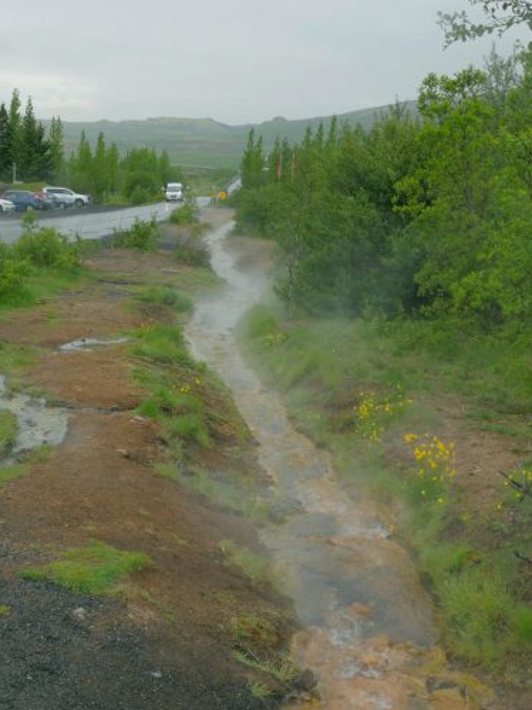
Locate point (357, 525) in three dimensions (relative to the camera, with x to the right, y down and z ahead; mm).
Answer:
(1177, 2198, 11943)

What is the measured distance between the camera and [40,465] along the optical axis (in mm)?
11237

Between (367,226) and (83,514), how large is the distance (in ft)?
46.3

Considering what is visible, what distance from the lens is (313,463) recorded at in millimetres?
14564

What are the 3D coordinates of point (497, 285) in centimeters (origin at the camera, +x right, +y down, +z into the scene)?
(346, -105, 1398)

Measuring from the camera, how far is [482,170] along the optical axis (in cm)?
1799

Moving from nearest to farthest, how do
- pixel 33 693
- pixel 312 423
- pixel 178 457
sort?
pixel 33 693 → pixel 178 457 → pixel 312 423

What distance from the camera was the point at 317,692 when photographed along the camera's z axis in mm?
7732

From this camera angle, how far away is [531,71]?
8535mm

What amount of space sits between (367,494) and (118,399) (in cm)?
465

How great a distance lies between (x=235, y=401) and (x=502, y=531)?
29.0 ft

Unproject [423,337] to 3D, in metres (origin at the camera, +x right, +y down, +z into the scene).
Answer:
(3.32, -0.36, 19.67)

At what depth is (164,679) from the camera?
6964 millimetres

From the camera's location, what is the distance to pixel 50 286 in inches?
1118

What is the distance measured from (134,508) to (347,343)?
10.8m

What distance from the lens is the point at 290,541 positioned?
11.2 m

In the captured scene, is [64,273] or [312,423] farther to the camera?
[64,273]

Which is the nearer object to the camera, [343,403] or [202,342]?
[343,403]

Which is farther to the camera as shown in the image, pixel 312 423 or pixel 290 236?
pixel 290 236

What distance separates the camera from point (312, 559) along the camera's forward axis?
35.3ft

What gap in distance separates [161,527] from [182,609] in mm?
1917

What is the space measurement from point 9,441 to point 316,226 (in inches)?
554

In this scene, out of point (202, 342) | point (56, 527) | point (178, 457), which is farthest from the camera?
point (202, 342)
